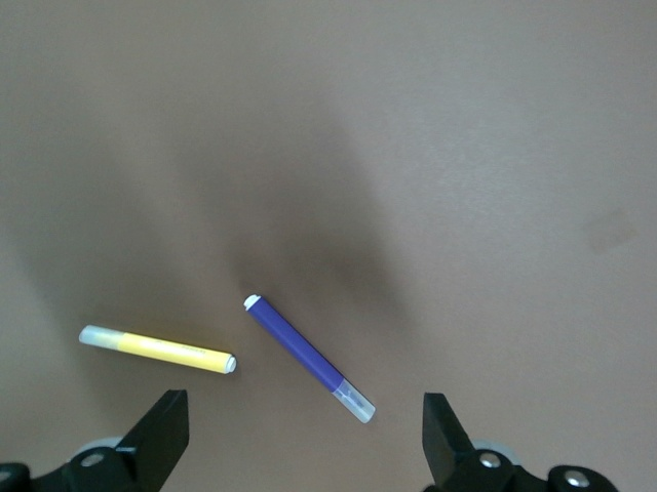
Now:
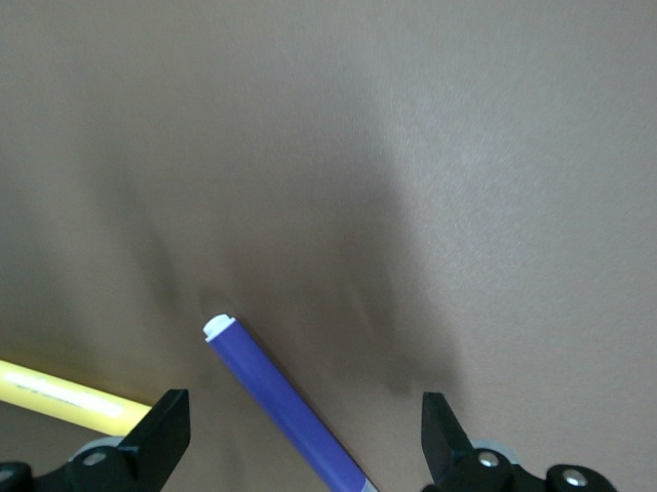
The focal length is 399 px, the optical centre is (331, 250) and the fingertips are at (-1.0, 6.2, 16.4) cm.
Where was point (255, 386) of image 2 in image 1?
[277, 335]
